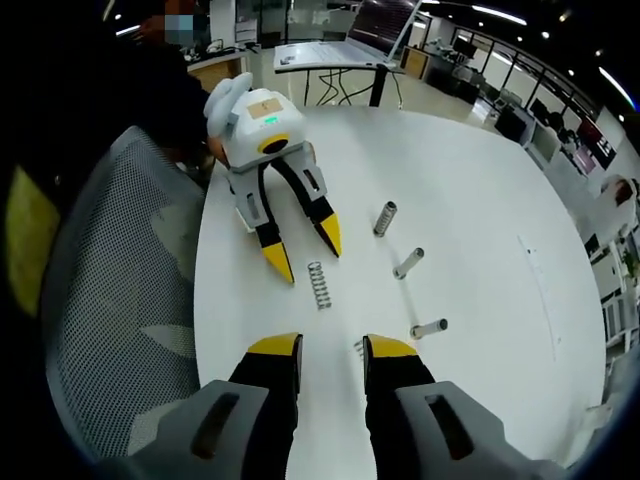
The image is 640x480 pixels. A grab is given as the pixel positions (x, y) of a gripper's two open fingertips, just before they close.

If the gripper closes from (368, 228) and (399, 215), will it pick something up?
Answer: Yes

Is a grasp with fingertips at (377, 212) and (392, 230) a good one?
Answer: Yes

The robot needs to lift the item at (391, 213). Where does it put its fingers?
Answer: [[363, 226], [402, 215]]

